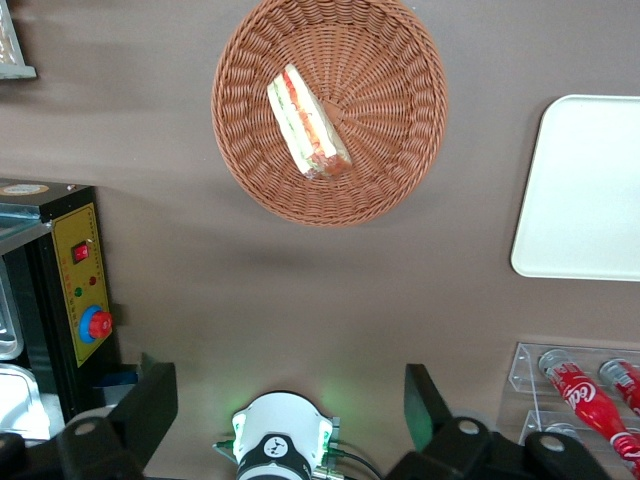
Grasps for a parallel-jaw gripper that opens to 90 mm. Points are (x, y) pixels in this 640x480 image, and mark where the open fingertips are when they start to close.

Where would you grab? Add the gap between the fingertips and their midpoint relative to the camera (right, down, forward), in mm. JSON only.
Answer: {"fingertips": [[283, 157], [337, 121]], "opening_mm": 77, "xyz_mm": [-15, -124, 456]}

